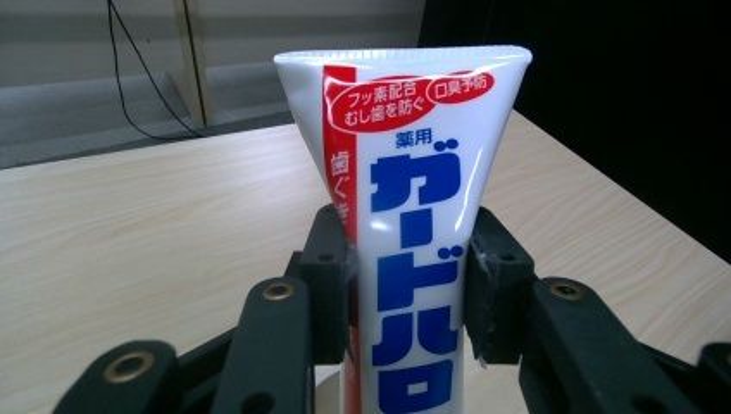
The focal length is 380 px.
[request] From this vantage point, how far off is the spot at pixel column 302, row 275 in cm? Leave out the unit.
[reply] 7.5
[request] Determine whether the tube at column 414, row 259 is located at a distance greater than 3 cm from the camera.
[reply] yes
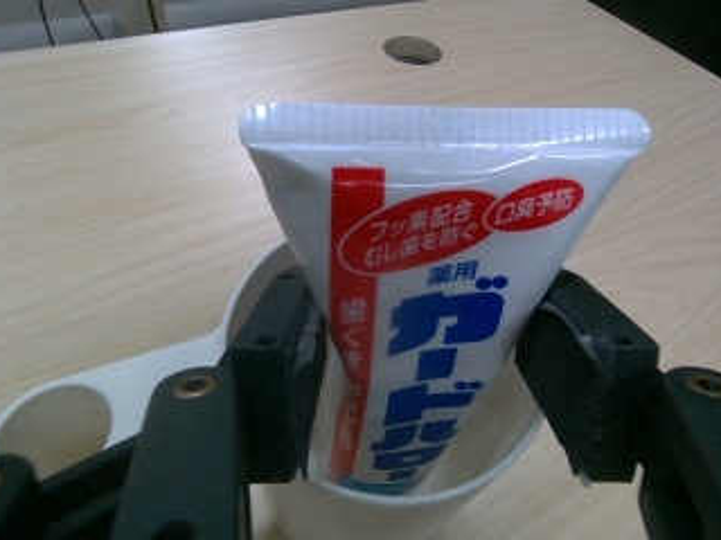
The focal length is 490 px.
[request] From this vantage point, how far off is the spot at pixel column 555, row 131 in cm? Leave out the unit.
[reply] 5.9
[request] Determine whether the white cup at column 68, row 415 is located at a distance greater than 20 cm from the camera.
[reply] no
